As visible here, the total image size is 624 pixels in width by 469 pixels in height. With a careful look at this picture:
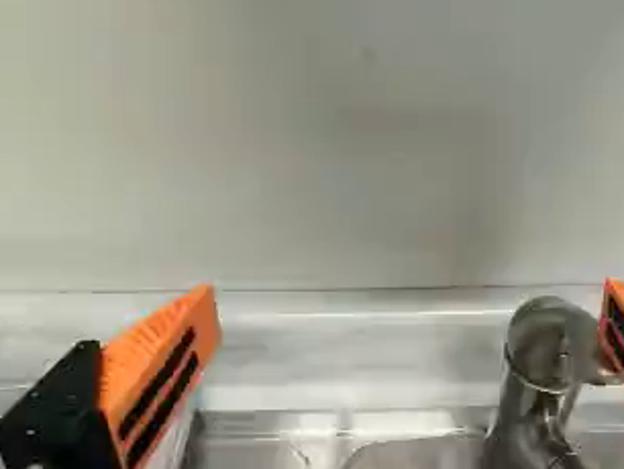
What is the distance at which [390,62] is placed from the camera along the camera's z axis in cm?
26.9

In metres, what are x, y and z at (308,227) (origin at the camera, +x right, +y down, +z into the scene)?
(-0.001, -0.006, 0.368)

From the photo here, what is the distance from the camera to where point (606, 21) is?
233 mm

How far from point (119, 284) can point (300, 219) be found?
0.554 feet

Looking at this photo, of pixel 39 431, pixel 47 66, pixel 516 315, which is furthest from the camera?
pixel 47 66

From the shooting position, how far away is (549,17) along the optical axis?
0.236 metres

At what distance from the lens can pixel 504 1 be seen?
9.24 inches

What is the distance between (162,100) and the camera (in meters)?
0.309

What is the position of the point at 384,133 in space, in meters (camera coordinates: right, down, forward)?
(0.046, -0.064, 0.303)

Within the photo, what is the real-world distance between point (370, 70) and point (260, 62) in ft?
0.207

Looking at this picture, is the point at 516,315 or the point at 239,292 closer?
the point at 516,315

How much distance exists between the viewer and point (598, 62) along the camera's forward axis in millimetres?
249

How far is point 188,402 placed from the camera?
450 mm

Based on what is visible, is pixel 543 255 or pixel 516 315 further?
pixel 543 255

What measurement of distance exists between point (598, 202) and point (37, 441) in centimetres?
33.4

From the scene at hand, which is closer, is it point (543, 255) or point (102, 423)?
point (102, 423)

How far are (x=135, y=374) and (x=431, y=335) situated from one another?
11.66 inches

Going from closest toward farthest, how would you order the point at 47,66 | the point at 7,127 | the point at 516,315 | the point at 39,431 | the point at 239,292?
the point at 39,431 < the point at 516,315 < the point at 47,66 < the point at 7,127 < the point at 239,292

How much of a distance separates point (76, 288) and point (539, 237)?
0.372m

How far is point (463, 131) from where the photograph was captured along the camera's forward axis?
29.4 centimetres

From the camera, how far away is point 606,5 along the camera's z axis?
227mm

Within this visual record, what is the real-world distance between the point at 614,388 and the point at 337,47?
381 mm

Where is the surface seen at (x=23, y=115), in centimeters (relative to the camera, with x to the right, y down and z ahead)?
(-17.4, -7.5, 33.0)
